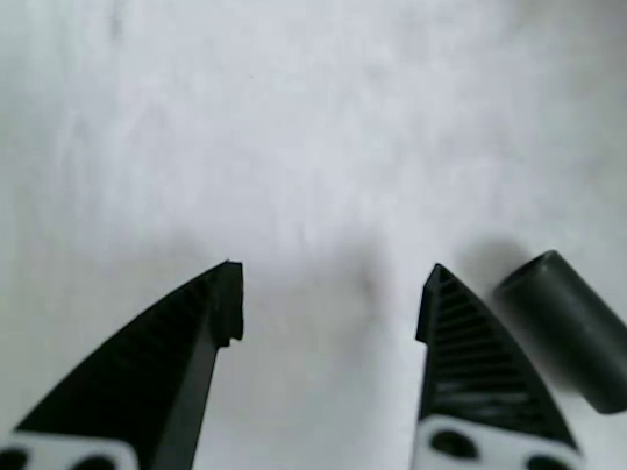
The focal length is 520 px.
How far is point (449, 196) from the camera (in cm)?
14.2
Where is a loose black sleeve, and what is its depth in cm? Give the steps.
Pixel: (574, 327)
Endpoints: (553, 358), (609, 308)
Span in the image = √((609 − 553)² + (358 − 308)²) = 75 px
Real span ≈ 1.8 cm
Depth = focal length × real span / span in the image = 520 × 1.8 / 75 = 12.5 cm
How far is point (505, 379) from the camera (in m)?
0.090
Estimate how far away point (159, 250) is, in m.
0.150
